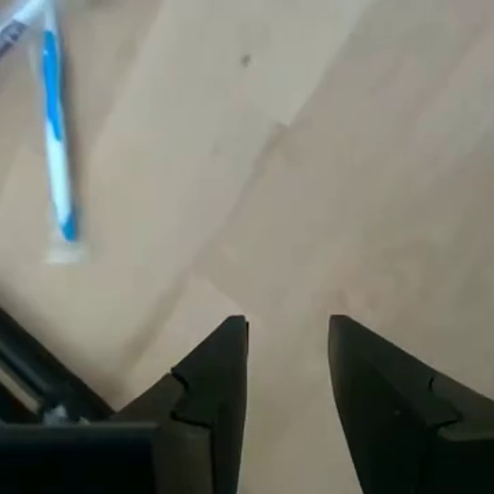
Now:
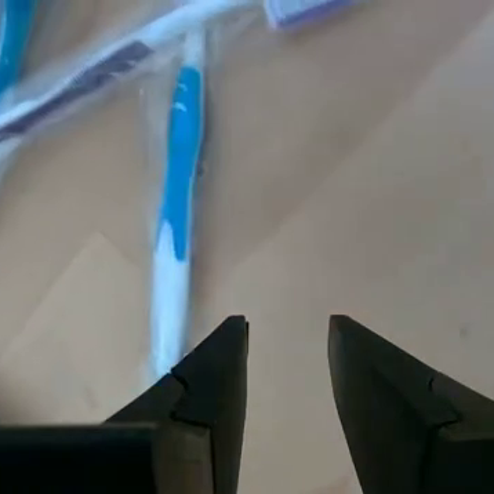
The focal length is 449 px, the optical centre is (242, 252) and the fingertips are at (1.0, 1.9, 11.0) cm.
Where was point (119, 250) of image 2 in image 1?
[32, 149]
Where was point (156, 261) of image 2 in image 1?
[48, 149]
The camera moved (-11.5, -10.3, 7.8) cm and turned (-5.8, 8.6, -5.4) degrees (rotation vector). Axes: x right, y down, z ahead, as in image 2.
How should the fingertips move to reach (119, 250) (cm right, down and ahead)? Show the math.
Same point in image 1: (32, 149)
Lens distortion: small
With the camera's turn undone = (32, 149) rotated by (5.8, -8.6, 5.4) degrees = (-51, 63)
Disparity in y = 63 − 250 = -187 px
Pixels from centre = 63 − 252 = -189 px
Depth = (focal length × move down − pixels from centre × move ahead) ÷ disparity = (449 × (-10.3) − (-189) × 7.8) ÷ (-187) = (-4624.7 − (-1474.2)) ÷ (-187) = -3150.5 ÷ (-187) = 16.8 cm
Right of the camera = (x − centre x) × depth ÷ focal length = (119 − 242) × 16.8 ÷ 449 = -4.6 cm
Down from the camera = (y − centre y) × depth ÷ focal length = (250 − 252) × 16.8 ÷ 449 = -0.1 cm
Offset = (right, down, depth) − fingertips = (-4.6, -0.1, 16.8) − (1.0, 1.9, 11.0) = (-5.6, -2.0, 5.8) cm
Between the fingers? no
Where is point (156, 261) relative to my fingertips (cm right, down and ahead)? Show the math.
Same point in image 1: (48, 149)
Lens distortion: small
With the camera's turn undone = (48, 149) rotated by (5.8, -8.6, 5.4) degrees = (-32, 66)
Disparity in y = 66 − 261 = -195 px
Pixels from centre = 66 − 252 = -186 px
Depth = (focal length × move down − pixels from centre × move ahead) ÷ disparity = (449 × (-10.3) − (-186) × 7.8) ÷ (-195) = (-4624.7 − (-1450.8)) ÷ (-195) = -3173.9 ÷ (-195) = 16.3 cm
Right of the camera = (x − centre x) × depth ÷ focal length = (156 − 242) × 16.3 ÷ 449 = -3.1 cm
Down from the camera = (y − centre y) × depth ÷ focal length = (261 − 252) × 16.3 ÷ 449 = 0.3 cm
Offset = (right, down, depth) − fingertips = (-3.1, 0.3, 16.3) − (1.0, 1.9, 11.0) = (-4.1, -1.6, 5.3) cm
Between the fingers? no
